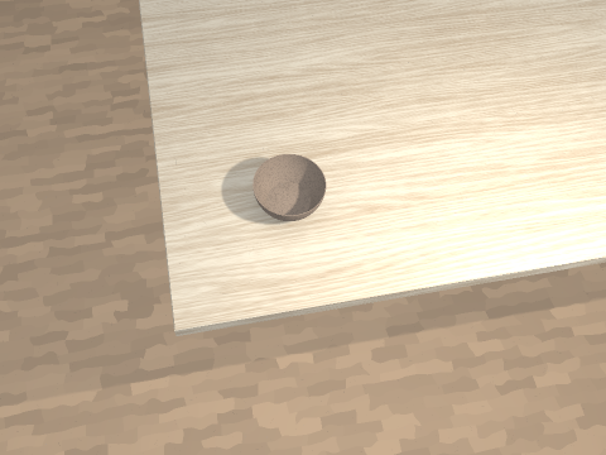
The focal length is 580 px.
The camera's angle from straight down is 29 degrees.
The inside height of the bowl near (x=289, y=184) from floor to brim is 51 millimeters.
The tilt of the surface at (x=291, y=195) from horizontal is 0 degrees.
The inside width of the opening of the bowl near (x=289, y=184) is 115 millimeters.
